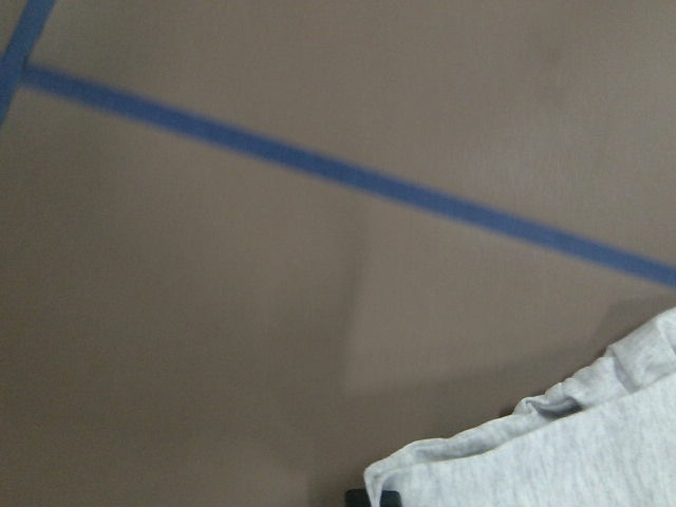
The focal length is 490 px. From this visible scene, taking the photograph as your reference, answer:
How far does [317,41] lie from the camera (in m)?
0.218

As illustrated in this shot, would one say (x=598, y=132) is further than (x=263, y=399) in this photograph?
Yes

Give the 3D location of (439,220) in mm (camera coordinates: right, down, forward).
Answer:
(44, -16, 212)

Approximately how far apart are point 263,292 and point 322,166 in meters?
0.058

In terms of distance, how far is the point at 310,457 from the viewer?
0.188m

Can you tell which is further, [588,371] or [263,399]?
[588,371]

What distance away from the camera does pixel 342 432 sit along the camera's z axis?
192mm

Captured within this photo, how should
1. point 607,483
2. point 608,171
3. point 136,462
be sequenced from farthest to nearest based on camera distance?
point 608,171 > point 607,483 > point 136,462

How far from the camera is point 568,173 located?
22.7 centimetres

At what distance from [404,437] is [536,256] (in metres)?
0.097

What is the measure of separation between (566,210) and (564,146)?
31mm

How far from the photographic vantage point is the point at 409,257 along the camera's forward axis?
207 millimetres

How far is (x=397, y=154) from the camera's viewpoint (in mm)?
214

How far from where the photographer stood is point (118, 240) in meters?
0.191

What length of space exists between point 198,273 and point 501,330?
0.420ft

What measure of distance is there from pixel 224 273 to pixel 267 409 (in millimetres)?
56

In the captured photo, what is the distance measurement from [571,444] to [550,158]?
12.5 centimetres

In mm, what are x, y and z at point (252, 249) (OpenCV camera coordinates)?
(-34, -3, 197)

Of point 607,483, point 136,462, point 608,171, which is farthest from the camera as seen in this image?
point 608,171

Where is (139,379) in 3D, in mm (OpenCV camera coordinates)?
(-74, 46, 184)

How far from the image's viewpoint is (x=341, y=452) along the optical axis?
191 millimetres

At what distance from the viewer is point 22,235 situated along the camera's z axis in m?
0.185

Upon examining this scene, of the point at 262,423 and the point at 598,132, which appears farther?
the point at 598,132
